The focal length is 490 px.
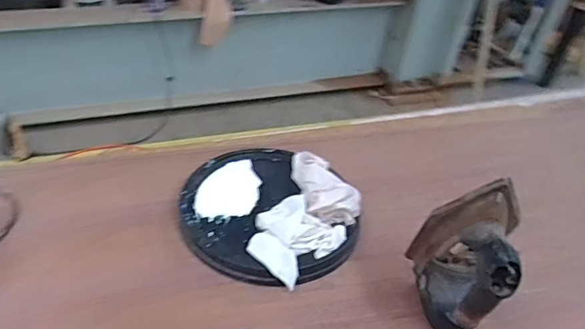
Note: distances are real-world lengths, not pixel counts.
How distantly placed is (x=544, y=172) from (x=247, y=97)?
1797mm

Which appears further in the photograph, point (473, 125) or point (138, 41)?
point (138, 41)

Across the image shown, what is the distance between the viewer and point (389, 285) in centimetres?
78.1

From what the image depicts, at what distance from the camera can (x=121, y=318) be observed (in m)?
0.719

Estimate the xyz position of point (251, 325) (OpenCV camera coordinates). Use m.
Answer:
(-0.065, 0.244, 0.734)

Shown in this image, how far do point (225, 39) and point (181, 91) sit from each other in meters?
0.356

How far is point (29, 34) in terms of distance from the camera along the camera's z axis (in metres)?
2.253

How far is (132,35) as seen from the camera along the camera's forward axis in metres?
2.350

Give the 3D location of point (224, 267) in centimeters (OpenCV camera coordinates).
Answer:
(-11.1, 16.7, 77.7)

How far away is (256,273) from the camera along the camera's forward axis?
768mm

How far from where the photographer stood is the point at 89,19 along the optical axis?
2282 millimetres

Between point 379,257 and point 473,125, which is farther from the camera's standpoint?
point 473,125

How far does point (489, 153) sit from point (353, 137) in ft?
1.428

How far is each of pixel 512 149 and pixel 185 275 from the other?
2.941 ft

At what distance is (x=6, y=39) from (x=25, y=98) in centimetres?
29.5

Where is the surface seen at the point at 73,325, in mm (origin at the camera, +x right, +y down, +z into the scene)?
(-329, 242, 695)

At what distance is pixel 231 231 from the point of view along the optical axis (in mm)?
821

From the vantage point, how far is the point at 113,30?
2349 mm

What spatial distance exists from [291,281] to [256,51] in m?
2.044

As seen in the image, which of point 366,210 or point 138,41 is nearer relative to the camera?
point 366,210

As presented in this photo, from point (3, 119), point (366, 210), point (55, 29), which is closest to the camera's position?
point (366, 210)

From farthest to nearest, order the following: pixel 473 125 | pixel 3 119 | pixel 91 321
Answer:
1. pixel 3 119
2. pixel 473 125
3. pixel 91 321

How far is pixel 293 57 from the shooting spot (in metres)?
2.750
